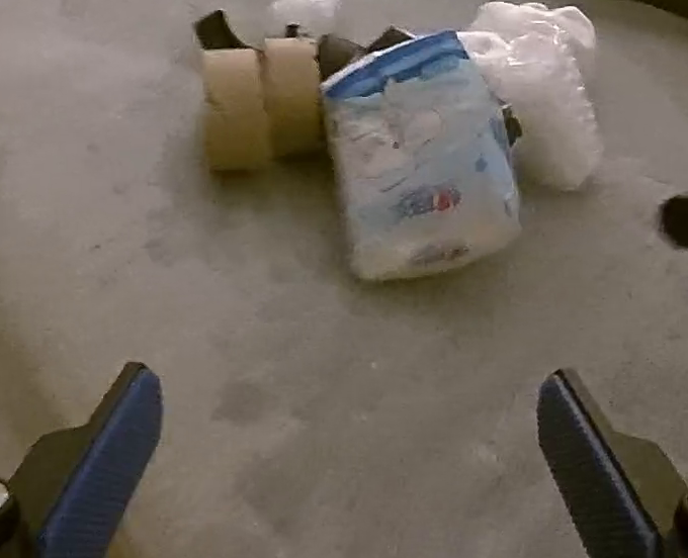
From the look of it, the spot at (678, 191) is 251 mm from the camera.
From the look of it, the spot at (13, 509) is 72 mm from the camera.
From the look of it, the spot at (168, 106) is 262 mm from the camera.
From the look of it, the spot at (124, 354) is 193 mm from the camera.
From the look of it, the spot at (671, 309) is 207 mm from the camera.
